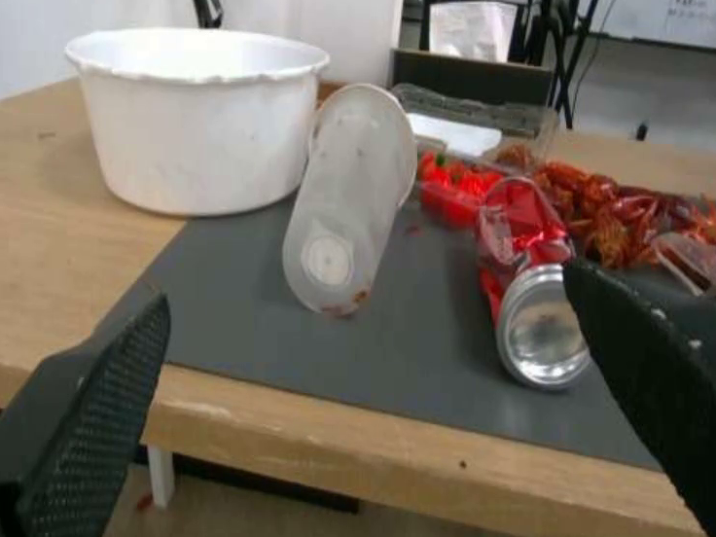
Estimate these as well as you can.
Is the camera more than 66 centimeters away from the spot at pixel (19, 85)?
yes

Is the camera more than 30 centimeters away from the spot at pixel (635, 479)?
no

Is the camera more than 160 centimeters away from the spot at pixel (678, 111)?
yes

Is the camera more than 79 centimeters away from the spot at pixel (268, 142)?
no

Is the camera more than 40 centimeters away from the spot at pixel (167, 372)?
no

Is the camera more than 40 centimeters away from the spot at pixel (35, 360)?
no

